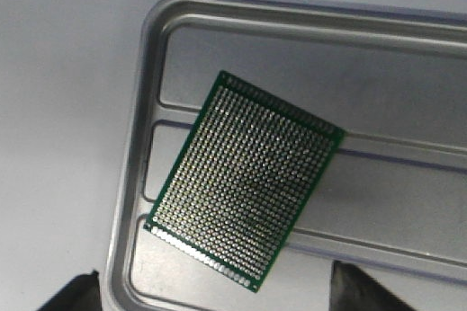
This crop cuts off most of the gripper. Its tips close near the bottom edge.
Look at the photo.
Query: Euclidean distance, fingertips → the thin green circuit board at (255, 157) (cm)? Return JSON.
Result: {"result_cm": 9.0}
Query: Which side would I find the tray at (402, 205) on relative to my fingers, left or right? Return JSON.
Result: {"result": "right"}
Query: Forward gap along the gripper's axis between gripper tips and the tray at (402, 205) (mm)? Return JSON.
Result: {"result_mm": 71}
